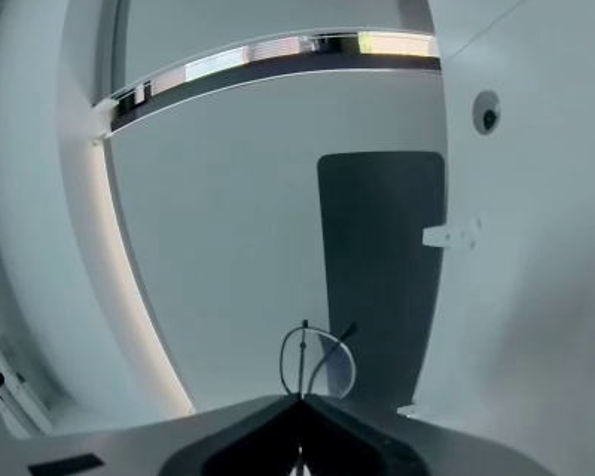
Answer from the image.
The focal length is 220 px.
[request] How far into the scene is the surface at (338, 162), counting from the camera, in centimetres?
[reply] Around 41.6 centimetres.
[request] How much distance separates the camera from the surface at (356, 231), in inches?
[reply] Somewhere near 17.2 inches.
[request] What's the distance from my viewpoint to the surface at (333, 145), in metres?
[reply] 0.586 metres or so.
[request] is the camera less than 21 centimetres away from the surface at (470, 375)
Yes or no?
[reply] No
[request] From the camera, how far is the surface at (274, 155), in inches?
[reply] Looks like 24.0 inches.
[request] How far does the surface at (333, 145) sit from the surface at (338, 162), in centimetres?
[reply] roughly 20.2 centimetres
